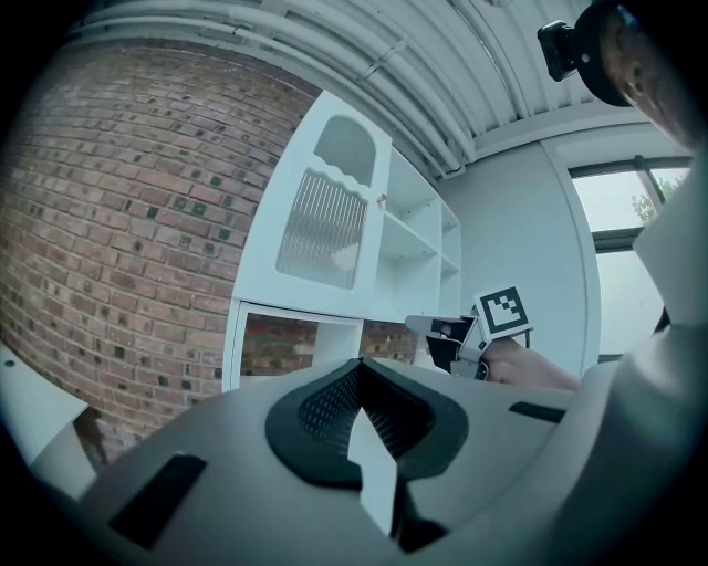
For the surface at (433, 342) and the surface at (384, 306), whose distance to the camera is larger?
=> surface at (384, 306)
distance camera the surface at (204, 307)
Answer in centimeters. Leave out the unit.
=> 42.3
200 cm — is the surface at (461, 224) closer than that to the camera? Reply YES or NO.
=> YES
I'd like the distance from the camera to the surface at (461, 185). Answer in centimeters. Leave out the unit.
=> 129.4
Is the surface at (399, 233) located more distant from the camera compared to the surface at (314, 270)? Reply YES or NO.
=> YES
